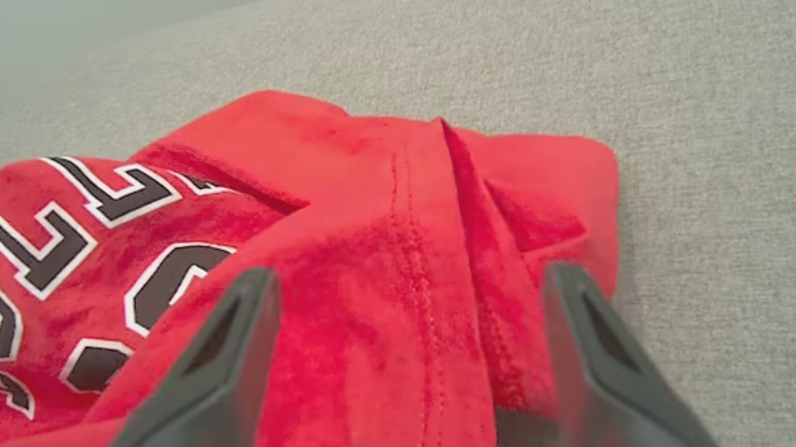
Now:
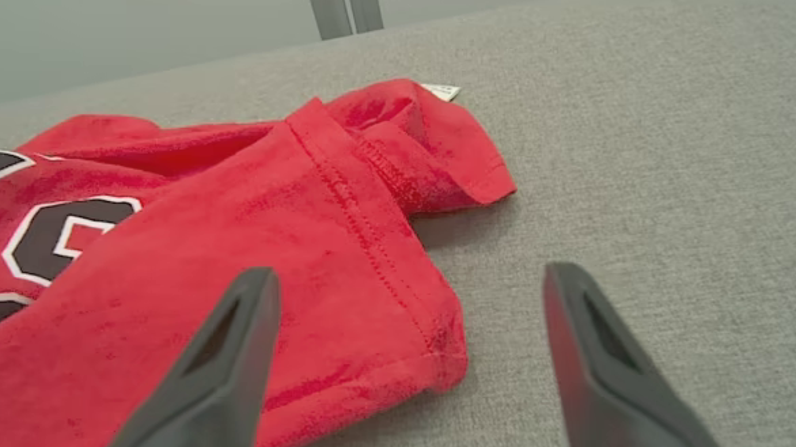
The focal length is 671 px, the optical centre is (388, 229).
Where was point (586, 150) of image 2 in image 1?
[794, 96]
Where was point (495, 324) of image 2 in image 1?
[654, 315]
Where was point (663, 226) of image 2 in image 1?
out of view
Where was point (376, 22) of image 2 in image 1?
out of view
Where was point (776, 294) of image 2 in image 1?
out of view
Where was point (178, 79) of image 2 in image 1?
out of view
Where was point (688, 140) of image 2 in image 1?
out of view
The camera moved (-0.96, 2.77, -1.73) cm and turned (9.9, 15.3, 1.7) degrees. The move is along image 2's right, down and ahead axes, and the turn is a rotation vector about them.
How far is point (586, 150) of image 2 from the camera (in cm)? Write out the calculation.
In image 1: (794, 96)
Lens distortion: small
With the camera's turn undone = (794, 96) rotated by (-9.9, -15.3, -1.7) degrees = (572, 214)
Shift in y = 214 − 150 = 64 px
Pixels from centre = 214 − 229 = -15 px
Depth = (focal length × move down − pixels from centre × move ahead) / shift = (671 × 2.77 − (-15) × (-1.73)) / 64 = (1858.67 − 25.95) / 64 = 1832.72 / 64 = 28.6 cm
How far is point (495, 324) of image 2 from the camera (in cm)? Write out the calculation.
In image 1: (654, 315)
Lens distortion: small
With the camera's turn undone = (654, 315) rotated by (-9.9, -15.3, -1.7) degrees = (472, 422)
Shift in y = 422 − 324 = 98 px
Pixels from centre = 422 − 229 = 193 px
Depth = (focal length × move down − pixels from centre × move ahead) / shift = (671 × 2.77 − 193 × (-1.73)) / 98 = (1858.67 − (-333.89)) / 98 = 2192.56 / 98 = 22.4 cm
